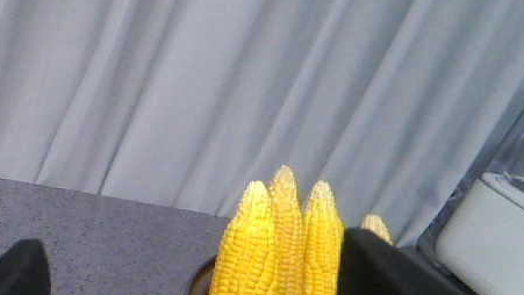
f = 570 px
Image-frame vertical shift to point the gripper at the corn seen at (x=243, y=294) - Down
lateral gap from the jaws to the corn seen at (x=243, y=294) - 1.4 inches right
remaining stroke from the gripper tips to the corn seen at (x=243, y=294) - 7.7 inches
